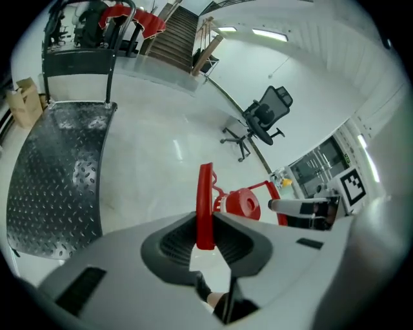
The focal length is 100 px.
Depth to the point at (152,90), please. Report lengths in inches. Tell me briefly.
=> The point at (152,90) sits 30.1 inches from the camera.
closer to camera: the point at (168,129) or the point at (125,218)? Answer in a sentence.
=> For the point at (168,129) versus the point at (125,218), closer to the camera is the point at (125,218).
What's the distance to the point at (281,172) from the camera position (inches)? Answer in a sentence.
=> The picture puts the point at (281,172) at a depth of 85.9 inches.
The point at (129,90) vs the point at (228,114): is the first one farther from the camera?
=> no
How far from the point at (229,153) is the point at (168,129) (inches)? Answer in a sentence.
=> Taking depth into account, the point at (168,129) and the point at (229,153) are 33.3 inches apart.
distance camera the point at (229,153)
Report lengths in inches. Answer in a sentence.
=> In camera coordinates, the point at (229,153) has a depth of 52.5 inches.
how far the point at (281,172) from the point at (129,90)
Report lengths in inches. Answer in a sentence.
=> The distance separating the point at (281,172) and the point at (129,90) is roughly 128.4 inches.
